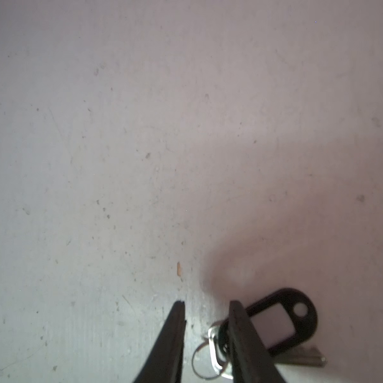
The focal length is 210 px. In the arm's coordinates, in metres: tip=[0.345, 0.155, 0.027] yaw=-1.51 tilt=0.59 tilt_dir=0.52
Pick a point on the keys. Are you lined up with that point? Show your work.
Keys: at (281, 318)
Where the gripper would land: (216, 298)
Offset right in the image ~ 0.032 m
Offset up in the image ~ -0.005 m
Image right, in the arm's axes = (cos(yaw), sin(yaw)) = (cos(-1.51), sin(-1.51)) = (0.061, -0.998)
Image up, in the arm's axes = (-sin(yaw), cos(yaw)) = (0.998, 0.061)
Move = offset right * image right + offset up * image up = 0.032 * (0.061, -0.998) + (-0.005) * (0.998, 0.061) = (-0.003, -0.032) m
Target = tip + move = (0.345, 0.155) + (-0.003, -0.032) = (0.342, 0.123) m
Distance to move = sqrt((-0.003)**2 + (-0.032)**2) = 0.032 m
Lined up (within 0.02 m)? 0.032 >= 0.02, so no
